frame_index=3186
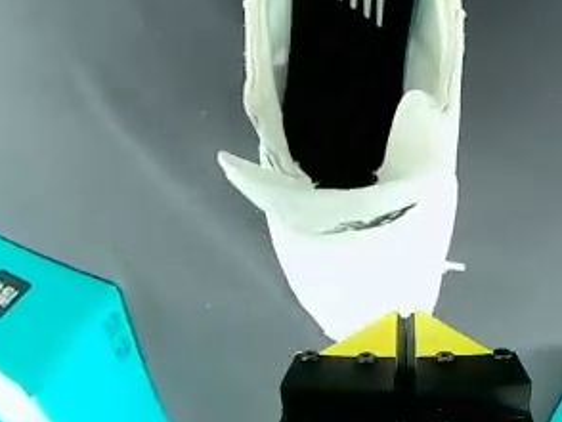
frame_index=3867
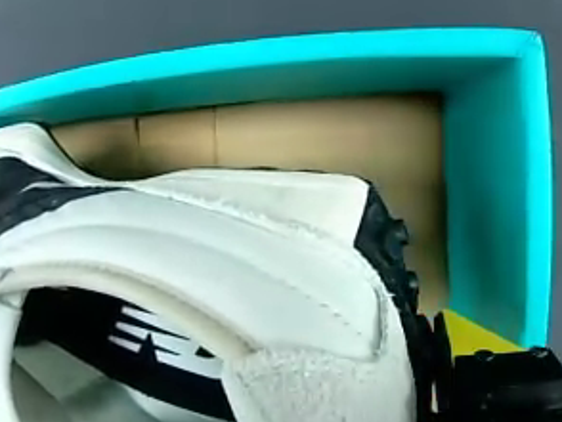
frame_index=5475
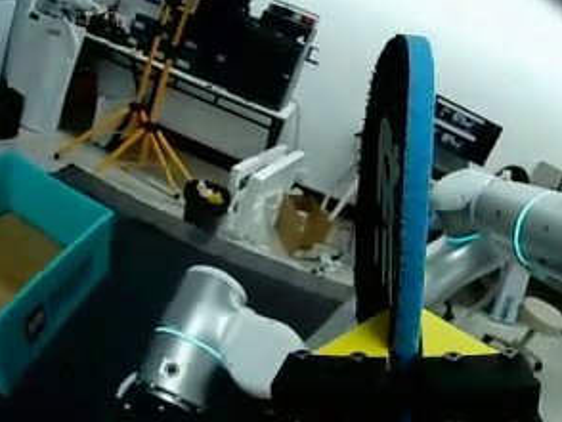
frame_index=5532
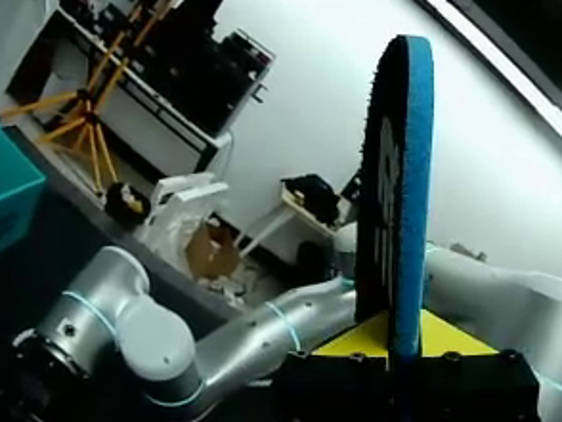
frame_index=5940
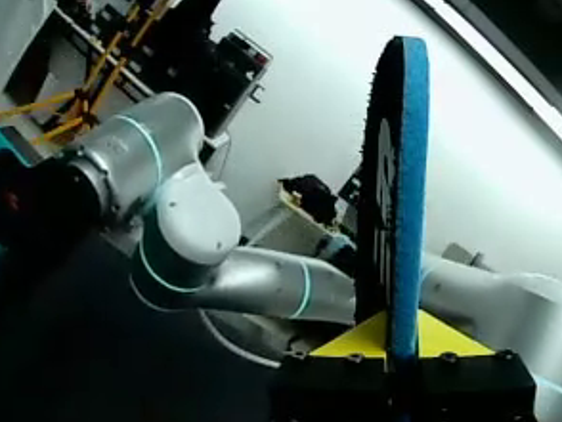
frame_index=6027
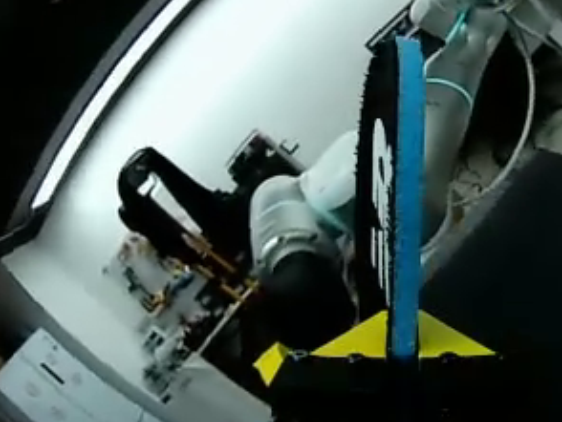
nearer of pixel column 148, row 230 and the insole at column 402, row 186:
insole at column 402, row 186
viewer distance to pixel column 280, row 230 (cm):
42.6
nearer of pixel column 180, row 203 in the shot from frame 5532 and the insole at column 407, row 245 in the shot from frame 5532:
insole at column 407, row 245 in the shot from frame 5532
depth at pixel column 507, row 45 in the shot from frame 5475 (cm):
256.4
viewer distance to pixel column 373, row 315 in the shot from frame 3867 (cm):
8.3
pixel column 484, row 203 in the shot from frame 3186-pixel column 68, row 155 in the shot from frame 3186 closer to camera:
pixel column 484, row 203 in the shot from frame 3186
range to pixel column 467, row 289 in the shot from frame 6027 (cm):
79.1
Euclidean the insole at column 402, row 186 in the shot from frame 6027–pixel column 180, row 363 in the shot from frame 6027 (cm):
347.3
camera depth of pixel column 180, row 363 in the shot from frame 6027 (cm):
317.9
